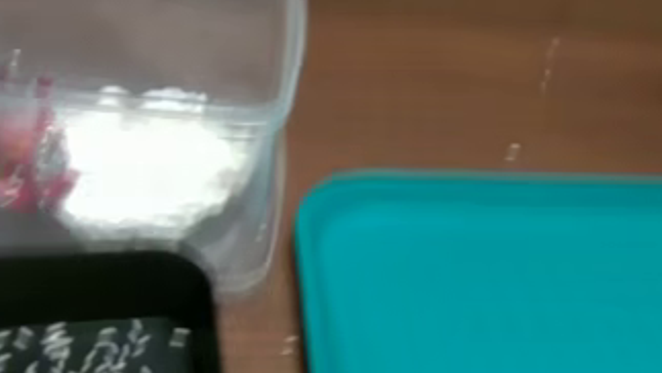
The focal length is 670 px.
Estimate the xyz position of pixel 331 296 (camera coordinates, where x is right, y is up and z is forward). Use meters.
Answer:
(0.000, -0.055, 0.327)

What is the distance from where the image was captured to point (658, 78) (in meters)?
0.587

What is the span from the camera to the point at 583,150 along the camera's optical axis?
47.4 cm

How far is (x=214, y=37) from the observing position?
16.68 inches

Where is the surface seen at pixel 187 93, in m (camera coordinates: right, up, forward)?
(-0.095, 0.061, 0.450)

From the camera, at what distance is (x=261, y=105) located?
1.462 ft

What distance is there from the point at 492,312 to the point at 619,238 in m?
0.115

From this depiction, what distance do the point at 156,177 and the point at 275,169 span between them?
0.087 metres

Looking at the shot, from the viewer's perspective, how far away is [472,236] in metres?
0.378

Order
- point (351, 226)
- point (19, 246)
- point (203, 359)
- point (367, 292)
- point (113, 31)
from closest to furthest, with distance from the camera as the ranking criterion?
1. point (203, 359)
2. point (19, 246)
3. point (367, 292)
4. point (351, 226)
5. point (113, 31)

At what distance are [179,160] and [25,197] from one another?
0.070 m

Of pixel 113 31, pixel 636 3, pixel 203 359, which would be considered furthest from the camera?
pixel 636 3

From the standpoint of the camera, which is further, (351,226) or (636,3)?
(636,3)

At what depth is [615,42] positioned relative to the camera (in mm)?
635

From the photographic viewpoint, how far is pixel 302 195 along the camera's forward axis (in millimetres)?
390

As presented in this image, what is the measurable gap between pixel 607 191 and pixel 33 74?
37.5 cm

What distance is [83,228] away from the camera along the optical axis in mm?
302

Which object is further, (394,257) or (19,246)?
(394,257)

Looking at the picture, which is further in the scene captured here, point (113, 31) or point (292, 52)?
point (113, 31)

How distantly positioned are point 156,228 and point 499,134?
0.870 feet

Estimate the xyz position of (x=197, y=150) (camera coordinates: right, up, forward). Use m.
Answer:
(-0.064, 0.017, 0.324)

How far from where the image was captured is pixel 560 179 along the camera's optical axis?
412 millimetres

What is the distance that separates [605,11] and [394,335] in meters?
0.463
